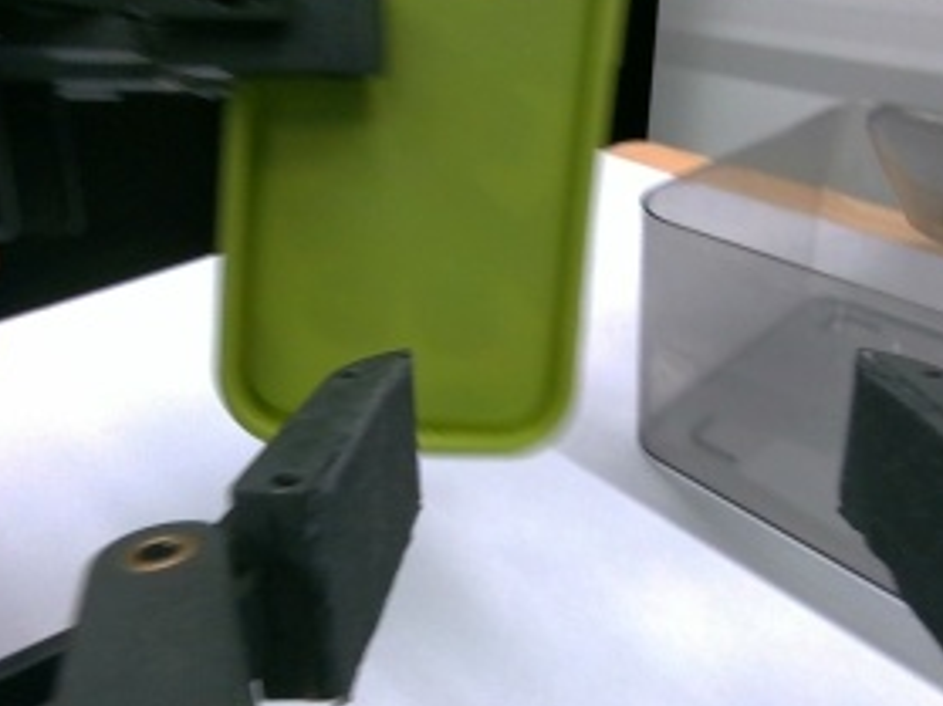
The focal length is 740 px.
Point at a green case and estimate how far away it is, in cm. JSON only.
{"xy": [403, 197], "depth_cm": 15.4}
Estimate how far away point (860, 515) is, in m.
0.098
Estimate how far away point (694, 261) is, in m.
0.225
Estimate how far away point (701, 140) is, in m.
1.720
